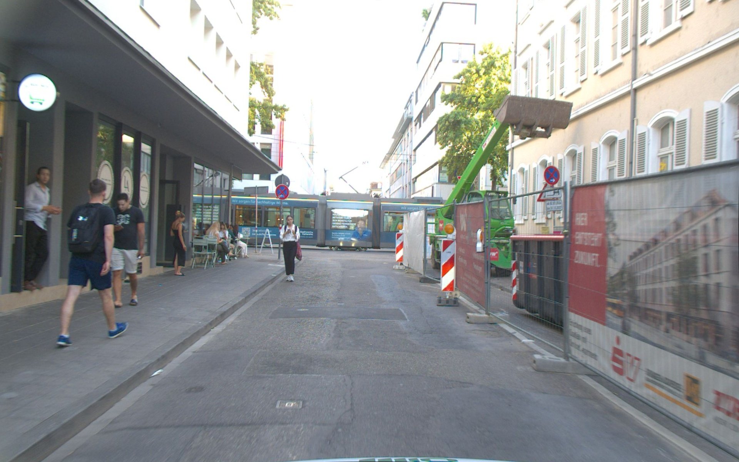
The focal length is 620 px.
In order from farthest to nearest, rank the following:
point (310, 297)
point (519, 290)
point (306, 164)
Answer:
point (306, 164) > point (310, 297) > point (519, 290)

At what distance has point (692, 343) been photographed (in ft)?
14.8

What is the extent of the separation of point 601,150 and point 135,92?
40.0 feet

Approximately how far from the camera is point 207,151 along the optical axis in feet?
65.8

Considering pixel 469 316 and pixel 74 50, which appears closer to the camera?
pixel 74 50

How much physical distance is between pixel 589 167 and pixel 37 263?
47.7 feet

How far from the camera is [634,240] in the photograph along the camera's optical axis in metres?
5.34

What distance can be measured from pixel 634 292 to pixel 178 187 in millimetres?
14680

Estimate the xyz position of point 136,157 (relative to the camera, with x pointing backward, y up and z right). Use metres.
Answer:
(-13.82, 1.47, -5.32)

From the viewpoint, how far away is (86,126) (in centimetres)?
1119

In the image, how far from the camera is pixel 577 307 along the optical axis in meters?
6.70

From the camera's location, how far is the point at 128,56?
9022mm

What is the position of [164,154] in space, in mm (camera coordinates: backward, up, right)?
(-17700, 1960, -6016)

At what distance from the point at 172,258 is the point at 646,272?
14.9m

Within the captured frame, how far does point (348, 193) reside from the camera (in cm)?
3938

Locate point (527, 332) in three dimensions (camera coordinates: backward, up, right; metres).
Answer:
(-9.14, -1.48, 2.23)

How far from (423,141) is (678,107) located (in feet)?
159

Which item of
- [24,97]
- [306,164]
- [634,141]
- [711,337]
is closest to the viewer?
[711,337]

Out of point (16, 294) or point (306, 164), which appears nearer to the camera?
point (16, 294)

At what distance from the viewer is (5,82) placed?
27.3 feet

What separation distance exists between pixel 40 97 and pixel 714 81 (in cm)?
1174

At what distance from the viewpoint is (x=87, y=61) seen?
30.8 feet

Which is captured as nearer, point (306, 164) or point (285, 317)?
point (285, 317)
